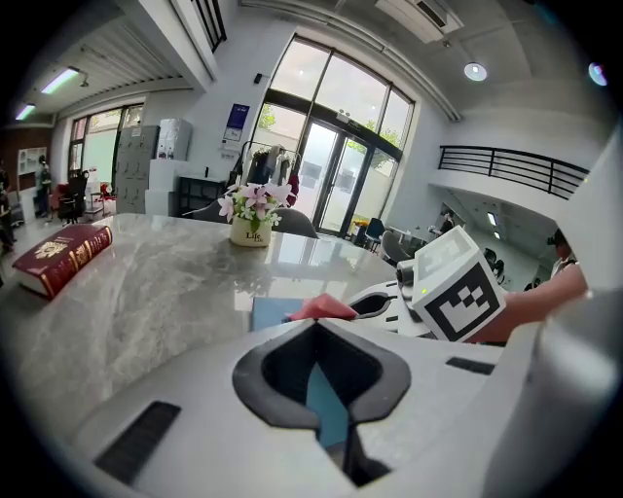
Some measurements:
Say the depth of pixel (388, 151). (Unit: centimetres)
Pixel (388, 151) sits about 308.1 cm away.
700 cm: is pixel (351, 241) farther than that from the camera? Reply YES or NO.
NO
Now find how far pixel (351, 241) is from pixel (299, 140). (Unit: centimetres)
Roughly 256.9 cm in a straight line.
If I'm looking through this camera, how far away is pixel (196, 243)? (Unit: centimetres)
Looks like 33.3 cm.
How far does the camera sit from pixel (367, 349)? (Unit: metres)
About 0.062 m.
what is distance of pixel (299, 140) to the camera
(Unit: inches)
102.4 in.
